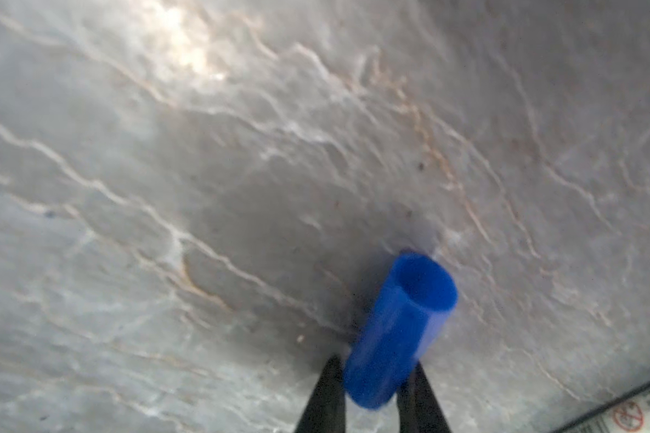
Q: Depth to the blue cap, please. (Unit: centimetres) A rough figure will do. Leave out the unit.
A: 7
